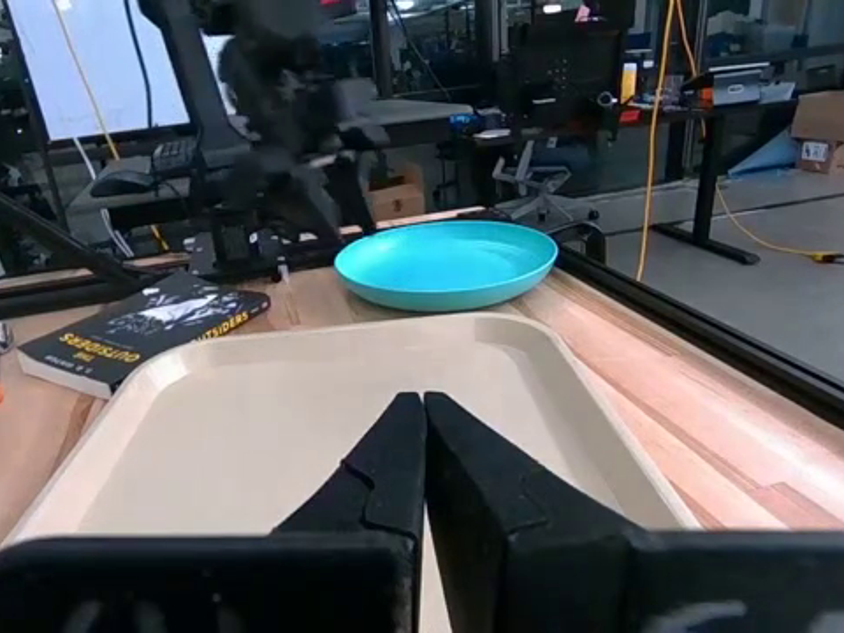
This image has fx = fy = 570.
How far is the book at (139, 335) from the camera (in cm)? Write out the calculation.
Real size ≈ 21.2 cm
Edge pixels: (47, 379), (237, 290)
Apparent size = √((237 - 47)² + (379 - 290)²) = 210 px
Distance = focal length × real size / apparent size = 570 × 21.2 / 210 = 57.5 cm
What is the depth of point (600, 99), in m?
2.338
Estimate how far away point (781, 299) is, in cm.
247.5
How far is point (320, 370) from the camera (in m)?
0.484
